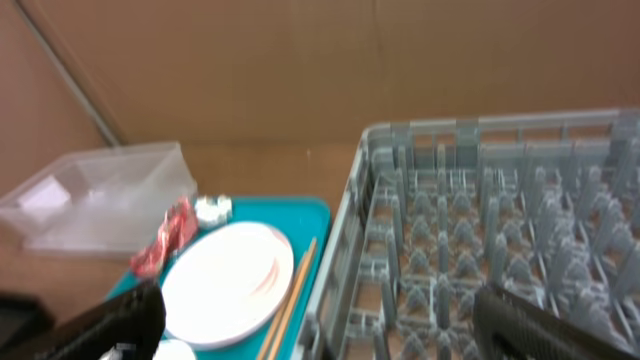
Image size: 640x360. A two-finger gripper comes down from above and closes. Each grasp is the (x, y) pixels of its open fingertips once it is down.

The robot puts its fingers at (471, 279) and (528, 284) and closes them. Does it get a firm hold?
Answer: No

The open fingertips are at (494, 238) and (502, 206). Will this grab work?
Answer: Yes

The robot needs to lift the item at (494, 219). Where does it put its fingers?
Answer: [[467, 224], [521, 224]]

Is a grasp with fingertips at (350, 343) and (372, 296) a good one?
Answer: No

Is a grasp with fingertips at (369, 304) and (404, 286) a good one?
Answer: Yes

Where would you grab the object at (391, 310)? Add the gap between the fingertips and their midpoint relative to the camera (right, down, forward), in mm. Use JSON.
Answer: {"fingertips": [[376, 292], [399, 300]], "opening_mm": 24, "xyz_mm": [68, 113, 312]}

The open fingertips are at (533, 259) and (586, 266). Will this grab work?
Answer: Yes

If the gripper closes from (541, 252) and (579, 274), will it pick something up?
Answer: Yes

